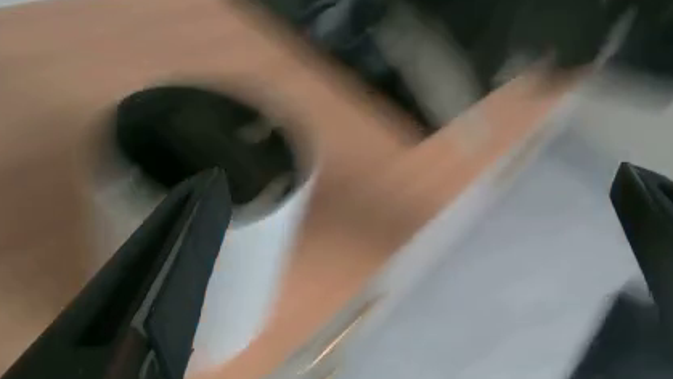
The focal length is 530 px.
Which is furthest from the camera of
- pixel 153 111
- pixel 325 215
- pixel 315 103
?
pixel 315 103

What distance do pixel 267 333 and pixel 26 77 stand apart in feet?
1.314

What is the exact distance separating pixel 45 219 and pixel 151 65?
27.3 centimetres

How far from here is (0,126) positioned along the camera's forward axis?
1.852 feet

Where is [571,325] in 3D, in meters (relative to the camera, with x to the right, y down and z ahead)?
(0.805, 0.466, 1.716)

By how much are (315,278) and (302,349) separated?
0.082 meters

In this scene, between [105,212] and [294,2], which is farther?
[294,2]

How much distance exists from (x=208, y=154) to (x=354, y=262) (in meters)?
0.280

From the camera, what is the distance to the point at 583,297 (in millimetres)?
1755

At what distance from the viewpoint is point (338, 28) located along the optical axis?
91.7 cm

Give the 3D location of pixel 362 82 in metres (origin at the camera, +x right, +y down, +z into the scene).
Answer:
(0.042, -0.169, 0.839)

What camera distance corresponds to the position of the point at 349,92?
0.807 meters

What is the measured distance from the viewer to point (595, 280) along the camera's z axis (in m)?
1.783

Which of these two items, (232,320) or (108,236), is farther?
(232,320)

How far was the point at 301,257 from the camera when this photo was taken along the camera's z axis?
1.865 ft

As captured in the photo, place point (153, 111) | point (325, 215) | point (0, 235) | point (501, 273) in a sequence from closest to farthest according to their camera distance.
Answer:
point (153, 111) → point (0, 235) → point (325, 215) → point (501, 273)

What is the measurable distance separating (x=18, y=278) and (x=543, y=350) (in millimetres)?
1560

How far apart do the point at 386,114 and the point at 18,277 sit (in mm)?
518

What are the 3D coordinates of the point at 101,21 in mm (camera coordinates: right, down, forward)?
(-309, -222, 730)

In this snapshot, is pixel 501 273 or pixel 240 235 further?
pixel 501 273

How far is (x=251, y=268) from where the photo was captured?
0.374m

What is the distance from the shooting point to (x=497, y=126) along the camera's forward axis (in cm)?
89.6

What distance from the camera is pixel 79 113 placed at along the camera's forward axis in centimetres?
60.8
